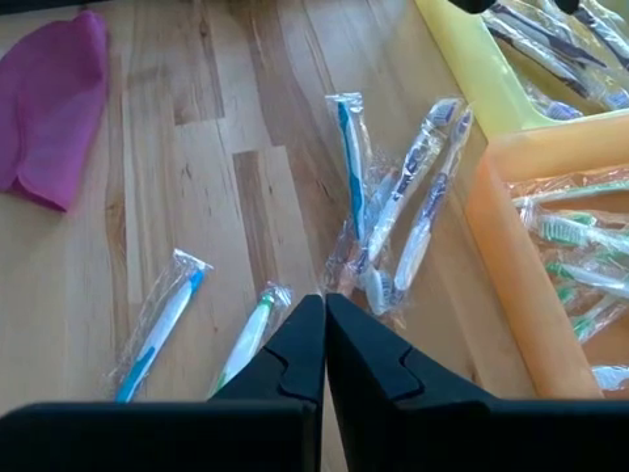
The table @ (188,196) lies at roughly 12.8 in from the camera.
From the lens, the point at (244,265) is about 11.9 in away.
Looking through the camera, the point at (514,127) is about 12.5 in away.
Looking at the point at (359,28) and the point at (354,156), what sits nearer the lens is the point at (354,156).
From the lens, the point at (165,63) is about 15.2 in away.
